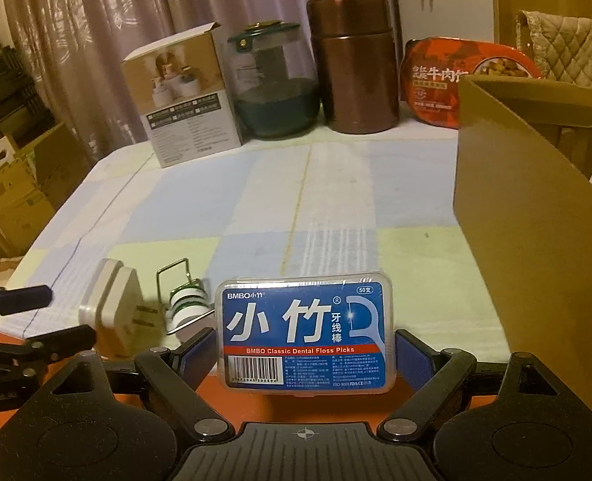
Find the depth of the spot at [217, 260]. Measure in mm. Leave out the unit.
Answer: 285
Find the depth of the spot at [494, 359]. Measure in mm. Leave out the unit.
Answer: 166
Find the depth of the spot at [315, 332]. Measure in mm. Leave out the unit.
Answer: 123
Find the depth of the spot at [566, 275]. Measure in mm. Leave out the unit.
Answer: 101
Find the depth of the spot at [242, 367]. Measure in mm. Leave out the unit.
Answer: 123
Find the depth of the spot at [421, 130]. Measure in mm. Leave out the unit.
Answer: 400
